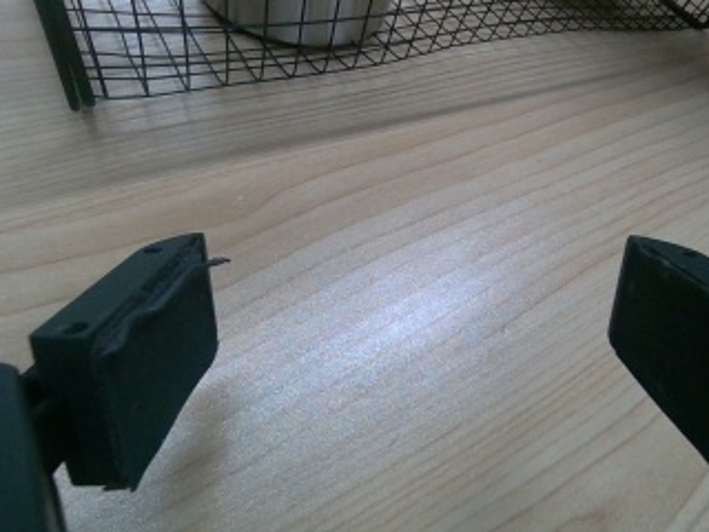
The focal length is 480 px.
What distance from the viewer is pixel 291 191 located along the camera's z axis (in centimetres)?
16.1

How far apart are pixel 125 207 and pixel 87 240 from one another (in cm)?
1.5

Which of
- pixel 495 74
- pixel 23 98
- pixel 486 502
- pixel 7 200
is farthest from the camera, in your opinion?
pixel 495 74

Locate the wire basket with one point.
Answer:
[247,52]

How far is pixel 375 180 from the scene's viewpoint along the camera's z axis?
17.1cm

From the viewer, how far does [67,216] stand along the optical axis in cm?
14.2

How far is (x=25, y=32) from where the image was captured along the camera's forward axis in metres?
0.18

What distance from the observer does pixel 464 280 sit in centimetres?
15.3

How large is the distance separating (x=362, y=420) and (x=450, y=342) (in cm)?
3.6

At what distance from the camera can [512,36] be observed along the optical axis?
24.6cm

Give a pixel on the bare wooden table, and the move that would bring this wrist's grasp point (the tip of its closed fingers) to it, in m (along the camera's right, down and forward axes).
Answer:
[413,222], offset (0.003, -0.021, 0.051)

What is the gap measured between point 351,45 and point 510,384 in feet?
0.53

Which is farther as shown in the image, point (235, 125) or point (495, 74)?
point (495, 74)

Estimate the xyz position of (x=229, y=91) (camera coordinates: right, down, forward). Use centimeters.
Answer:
(-4.7, -6.6, 18.3)

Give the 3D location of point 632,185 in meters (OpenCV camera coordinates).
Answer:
(0.118, -0.034, 0.196)

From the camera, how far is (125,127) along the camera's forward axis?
0.16m

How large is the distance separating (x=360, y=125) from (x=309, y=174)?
0.113ft

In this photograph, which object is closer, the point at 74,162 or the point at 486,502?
the point at 486,502

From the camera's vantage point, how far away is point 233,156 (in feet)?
0.54
